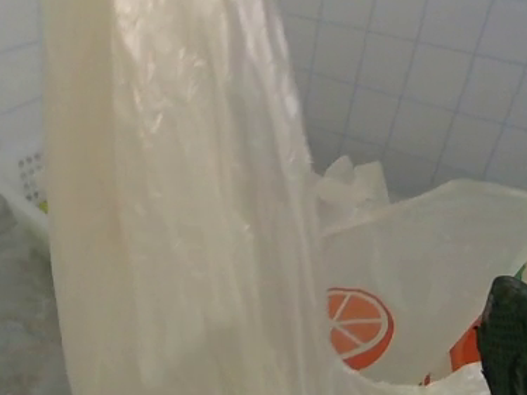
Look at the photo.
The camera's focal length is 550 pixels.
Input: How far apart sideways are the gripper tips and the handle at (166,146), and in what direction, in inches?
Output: left by 0.4
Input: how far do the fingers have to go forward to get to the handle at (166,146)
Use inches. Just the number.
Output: 1.7
